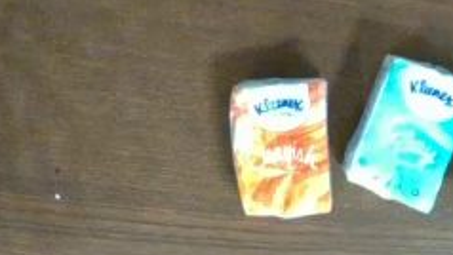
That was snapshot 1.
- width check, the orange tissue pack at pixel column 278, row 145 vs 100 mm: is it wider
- nope
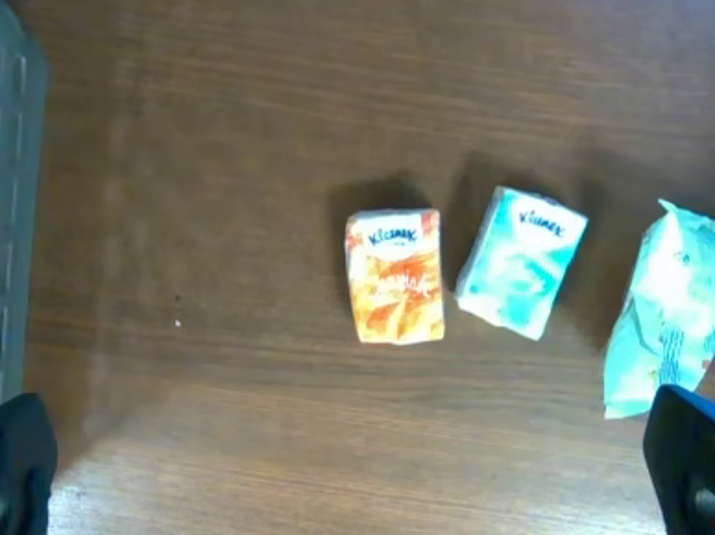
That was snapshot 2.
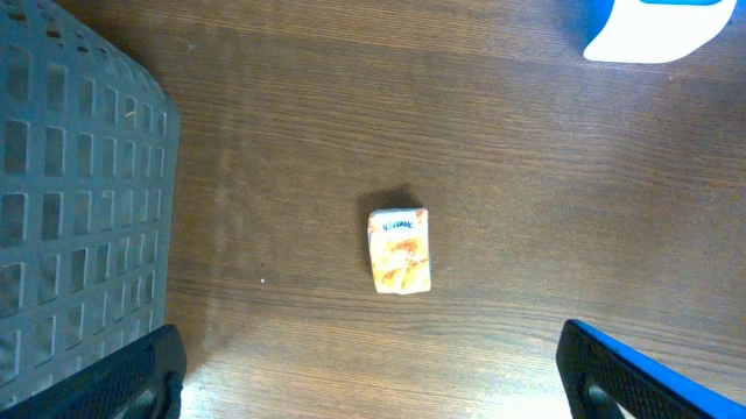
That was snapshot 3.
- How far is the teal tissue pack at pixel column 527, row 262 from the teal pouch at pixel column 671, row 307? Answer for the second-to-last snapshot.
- 79 mm
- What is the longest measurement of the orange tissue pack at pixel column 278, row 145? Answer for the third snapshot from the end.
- 79 mm
